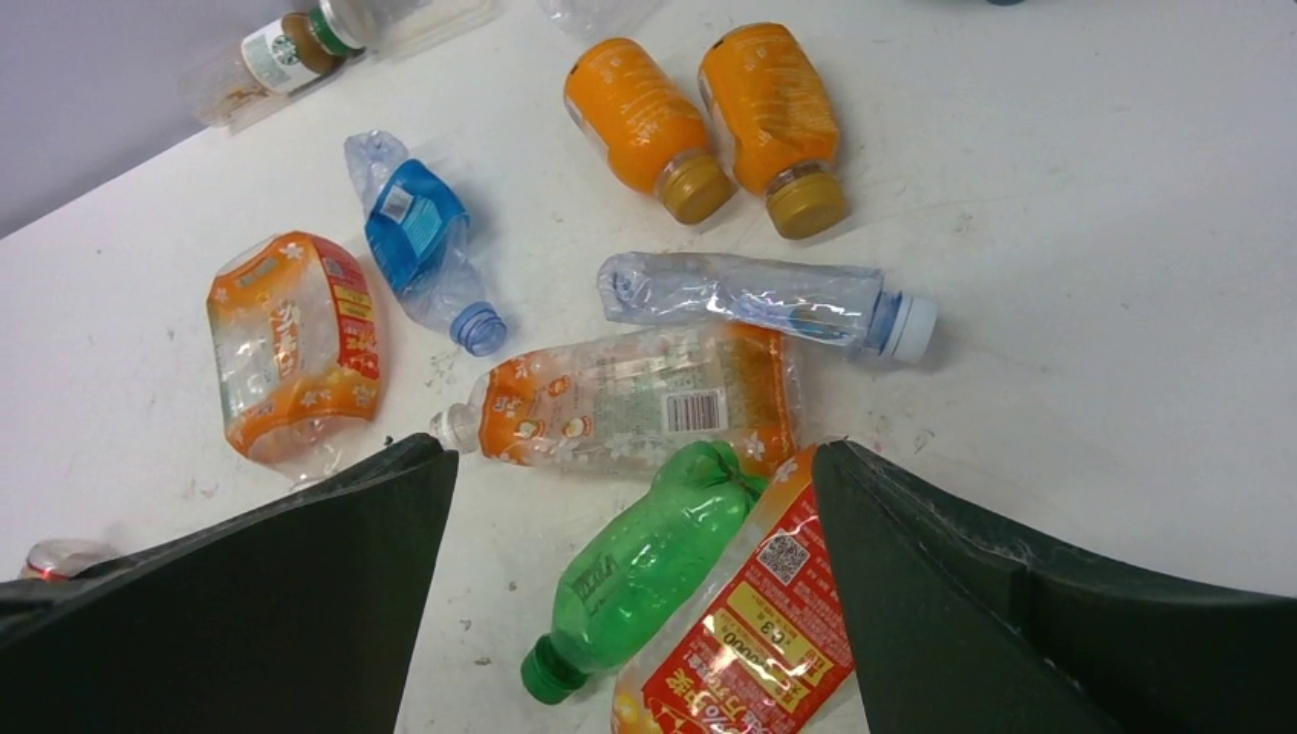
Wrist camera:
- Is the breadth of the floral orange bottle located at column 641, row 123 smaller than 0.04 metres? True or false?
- false
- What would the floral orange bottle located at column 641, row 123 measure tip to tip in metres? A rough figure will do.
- 0.12 metres
